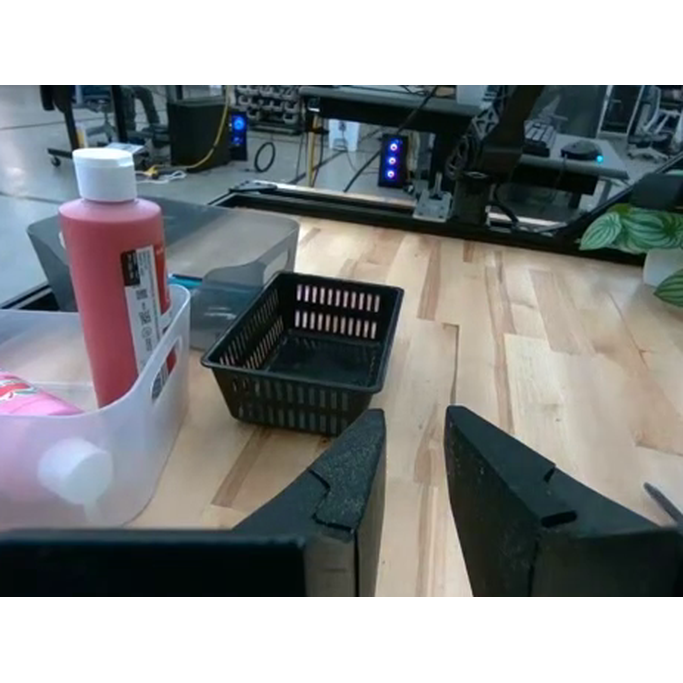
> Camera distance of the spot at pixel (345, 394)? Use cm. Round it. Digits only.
28
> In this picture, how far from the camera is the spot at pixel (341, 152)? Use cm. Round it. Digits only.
487
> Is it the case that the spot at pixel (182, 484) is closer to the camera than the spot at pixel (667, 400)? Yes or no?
yes
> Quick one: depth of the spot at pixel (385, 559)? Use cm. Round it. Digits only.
25
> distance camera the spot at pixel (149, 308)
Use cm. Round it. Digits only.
28
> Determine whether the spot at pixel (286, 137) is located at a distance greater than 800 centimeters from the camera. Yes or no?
no
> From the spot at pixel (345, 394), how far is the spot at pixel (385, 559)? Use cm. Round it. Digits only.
9
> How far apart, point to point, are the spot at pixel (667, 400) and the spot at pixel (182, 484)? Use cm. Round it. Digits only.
38
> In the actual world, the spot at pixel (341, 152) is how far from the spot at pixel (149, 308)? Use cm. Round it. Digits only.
497
